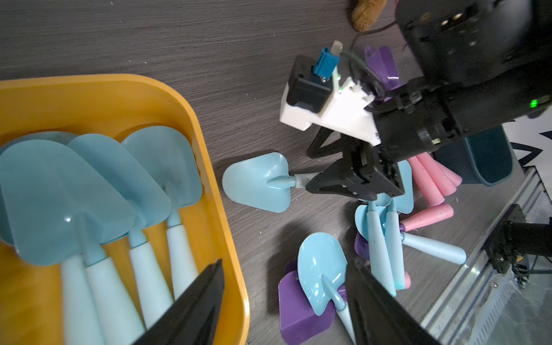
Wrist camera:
<question>If the pale shovel handle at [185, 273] drifted to the left in the image, would it gain clearance from the blue shovel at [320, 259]?</question>
<answer>yes</answer>
<question>To make space for a caption beside the pale shovel handle, away from the blue shovel, should the image be padded on the right or left edge?</question>
<answer>left</answer>
